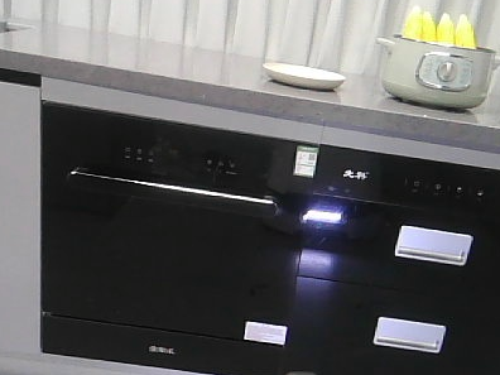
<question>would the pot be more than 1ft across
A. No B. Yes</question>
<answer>A. No</answer>
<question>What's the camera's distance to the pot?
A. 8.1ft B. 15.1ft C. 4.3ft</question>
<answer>C. 4.3ft</answer>
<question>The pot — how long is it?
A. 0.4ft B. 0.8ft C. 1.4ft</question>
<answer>B. 0.8ft</answer>
